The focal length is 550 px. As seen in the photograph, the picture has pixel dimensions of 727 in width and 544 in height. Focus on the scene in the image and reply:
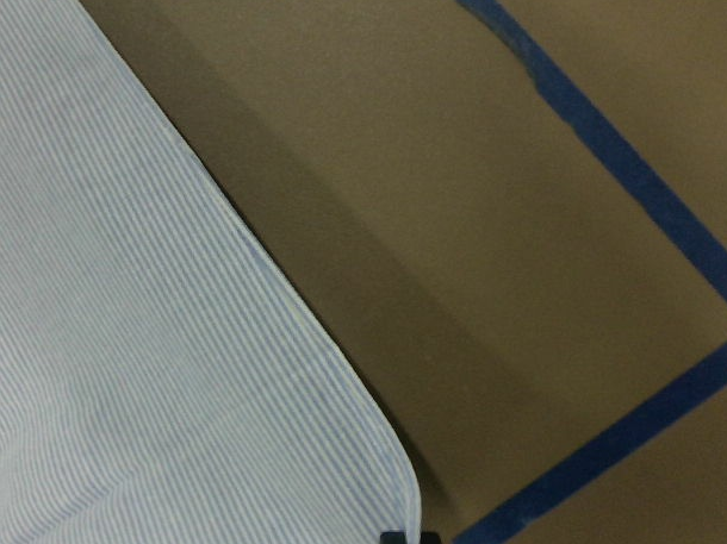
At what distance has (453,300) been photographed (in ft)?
0.583

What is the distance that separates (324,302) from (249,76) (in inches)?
3.32

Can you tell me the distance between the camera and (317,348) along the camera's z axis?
184 millimetres

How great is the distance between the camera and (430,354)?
17.9 centimetres

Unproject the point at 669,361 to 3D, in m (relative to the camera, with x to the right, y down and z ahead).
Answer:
(0.091, 0.027, 0.165)

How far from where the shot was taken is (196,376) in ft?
0.622

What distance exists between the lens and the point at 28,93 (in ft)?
0.677

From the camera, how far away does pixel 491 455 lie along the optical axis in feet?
0.571

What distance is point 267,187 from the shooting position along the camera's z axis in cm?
19.1

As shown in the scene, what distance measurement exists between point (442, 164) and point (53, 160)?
0.143 m

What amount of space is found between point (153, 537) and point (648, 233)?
0.613 feet

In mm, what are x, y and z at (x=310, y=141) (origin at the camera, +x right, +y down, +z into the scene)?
(-18, -45, 189)

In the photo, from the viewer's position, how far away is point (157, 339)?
0.631 ft

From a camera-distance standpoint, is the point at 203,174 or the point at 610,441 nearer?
the point at 610,441

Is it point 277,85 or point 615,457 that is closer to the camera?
point 615,457

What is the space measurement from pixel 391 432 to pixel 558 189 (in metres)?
0.092

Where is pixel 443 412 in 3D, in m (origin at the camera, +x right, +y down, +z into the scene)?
(0.026, 0.045, 0.177)

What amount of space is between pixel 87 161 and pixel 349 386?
12.6cm

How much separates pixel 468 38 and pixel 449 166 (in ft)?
0.138

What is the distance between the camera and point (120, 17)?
0.670 feet

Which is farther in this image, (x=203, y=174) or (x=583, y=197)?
(x=203, y=174)
